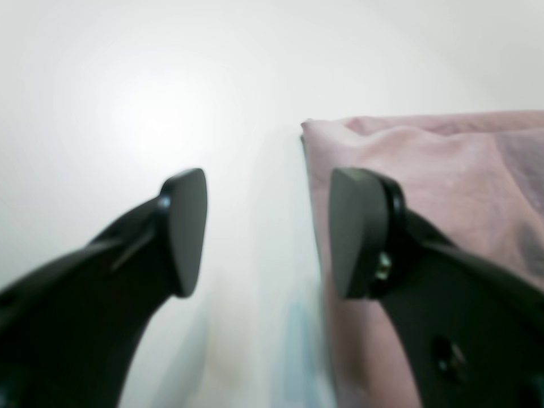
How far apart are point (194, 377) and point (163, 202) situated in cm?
12.5

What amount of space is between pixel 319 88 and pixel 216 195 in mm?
105

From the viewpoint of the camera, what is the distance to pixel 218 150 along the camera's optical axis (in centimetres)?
19.5

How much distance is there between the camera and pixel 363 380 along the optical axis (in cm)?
16.5

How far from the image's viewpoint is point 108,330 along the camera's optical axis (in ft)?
0.22

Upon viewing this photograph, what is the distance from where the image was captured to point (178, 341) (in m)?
0.17

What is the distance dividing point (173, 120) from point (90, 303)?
0.499 ft

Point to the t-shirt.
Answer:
[470,187]

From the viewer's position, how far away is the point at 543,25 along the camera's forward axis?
0.905 feet

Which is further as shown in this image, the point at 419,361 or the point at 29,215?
the point at 29,215

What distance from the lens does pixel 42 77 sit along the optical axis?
185 millimetres

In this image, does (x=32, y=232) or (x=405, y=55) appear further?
(x=405, y=55)

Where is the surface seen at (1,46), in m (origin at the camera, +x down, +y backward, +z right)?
(-0.096, -0.186, -0.165)

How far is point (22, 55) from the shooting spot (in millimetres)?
187

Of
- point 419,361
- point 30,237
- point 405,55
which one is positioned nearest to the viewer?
point 419,361

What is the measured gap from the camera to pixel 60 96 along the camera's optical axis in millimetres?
185

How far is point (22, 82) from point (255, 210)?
159 mm

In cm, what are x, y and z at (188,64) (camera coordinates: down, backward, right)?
(-9.2, -20.4, -5.5)
